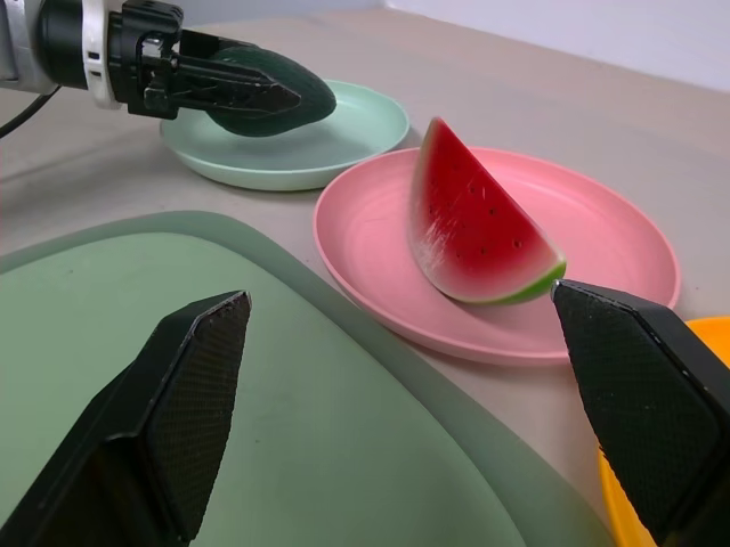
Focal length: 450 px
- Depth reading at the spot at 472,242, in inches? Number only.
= 8
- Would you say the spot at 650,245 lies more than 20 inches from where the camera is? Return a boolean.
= false
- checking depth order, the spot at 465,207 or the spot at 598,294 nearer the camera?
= spot at 598,294
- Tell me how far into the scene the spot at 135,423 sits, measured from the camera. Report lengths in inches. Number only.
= 2
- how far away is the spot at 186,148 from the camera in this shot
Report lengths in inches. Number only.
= 13
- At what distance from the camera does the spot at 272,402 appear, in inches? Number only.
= 7
